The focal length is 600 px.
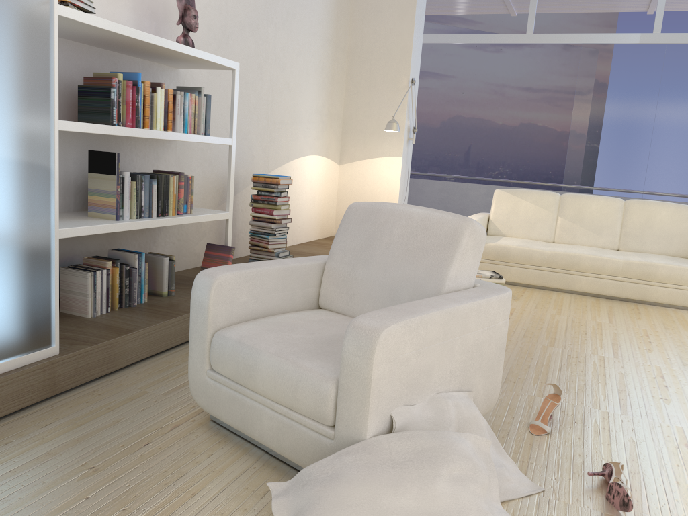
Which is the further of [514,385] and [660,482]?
[514,385]

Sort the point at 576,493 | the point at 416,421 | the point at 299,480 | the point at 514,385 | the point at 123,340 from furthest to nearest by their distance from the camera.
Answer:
the point at 514,385 → the point at 123,340 → the point at 576,493 → the point at 416,421 → the point at 299,480

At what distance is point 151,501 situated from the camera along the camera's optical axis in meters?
1.74

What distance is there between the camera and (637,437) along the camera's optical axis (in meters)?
2.42

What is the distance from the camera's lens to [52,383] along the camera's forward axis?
2.35 m

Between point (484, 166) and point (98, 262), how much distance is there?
38.7 ft

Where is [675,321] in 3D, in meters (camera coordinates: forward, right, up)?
(4.52, 2.52, -0.48)

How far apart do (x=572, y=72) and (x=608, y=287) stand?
10.4 metres

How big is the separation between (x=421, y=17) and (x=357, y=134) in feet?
4.53

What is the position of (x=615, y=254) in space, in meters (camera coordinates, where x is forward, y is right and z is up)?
(5.23, 2.39, 0.03)

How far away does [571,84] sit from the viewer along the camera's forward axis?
46.0 feet

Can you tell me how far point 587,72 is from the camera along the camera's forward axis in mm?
7844

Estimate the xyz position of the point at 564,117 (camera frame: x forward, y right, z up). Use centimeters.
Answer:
(1412, 523, 332)

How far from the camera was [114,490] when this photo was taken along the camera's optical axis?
1.78 meters

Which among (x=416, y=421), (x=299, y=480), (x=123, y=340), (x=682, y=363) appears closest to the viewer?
(x=299, y=480)

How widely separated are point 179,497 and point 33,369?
892 mm

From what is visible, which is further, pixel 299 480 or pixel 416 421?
pixel 416 421

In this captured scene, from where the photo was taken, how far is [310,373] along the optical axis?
1865 millimetres

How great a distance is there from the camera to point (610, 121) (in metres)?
7.81

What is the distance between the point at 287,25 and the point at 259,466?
4108mm

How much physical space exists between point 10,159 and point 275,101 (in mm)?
3198

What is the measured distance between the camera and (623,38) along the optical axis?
25.0 feet
